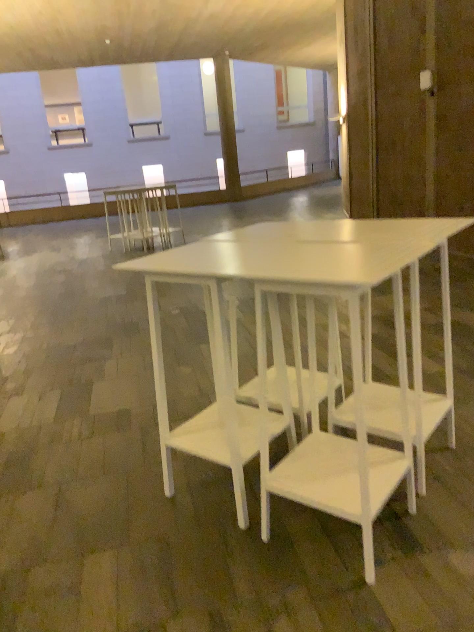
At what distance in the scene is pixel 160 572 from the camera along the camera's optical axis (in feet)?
6.90

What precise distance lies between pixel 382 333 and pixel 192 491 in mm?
2437

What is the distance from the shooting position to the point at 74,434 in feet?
10.8

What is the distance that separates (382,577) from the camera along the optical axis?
1.97 meters

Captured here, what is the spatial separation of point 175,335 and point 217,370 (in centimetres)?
233

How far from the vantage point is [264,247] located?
232cm

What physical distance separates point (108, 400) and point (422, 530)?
2299 mm

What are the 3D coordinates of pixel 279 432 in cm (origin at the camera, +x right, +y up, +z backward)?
(22, -62, -266)

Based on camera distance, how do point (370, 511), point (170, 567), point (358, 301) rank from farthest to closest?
point (170, 567)
point (370, 511)
point (358, 301)

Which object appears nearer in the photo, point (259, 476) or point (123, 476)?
point (259, 476)

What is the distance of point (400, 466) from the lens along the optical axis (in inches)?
86.1

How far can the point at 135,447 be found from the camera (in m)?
3.08

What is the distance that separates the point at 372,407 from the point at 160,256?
4.27 feet

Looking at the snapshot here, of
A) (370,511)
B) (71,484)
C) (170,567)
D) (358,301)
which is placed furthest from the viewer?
(71,484)

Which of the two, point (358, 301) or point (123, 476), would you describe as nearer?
point (358, 301)

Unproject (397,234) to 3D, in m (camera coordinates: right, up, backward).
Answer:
(0.71, 0.33, -2.29)

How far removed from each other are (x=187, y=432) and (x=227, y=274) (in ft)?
3.15

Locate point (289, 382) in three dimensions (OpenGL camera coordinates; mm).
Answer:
(267, -372, -2648)

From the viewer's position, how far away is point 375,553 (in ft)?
6.85

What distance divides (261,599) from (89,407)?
2.09 m

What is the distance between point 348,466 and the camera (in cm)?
219

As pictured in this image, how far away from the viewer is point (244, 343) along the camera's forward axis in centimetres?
443
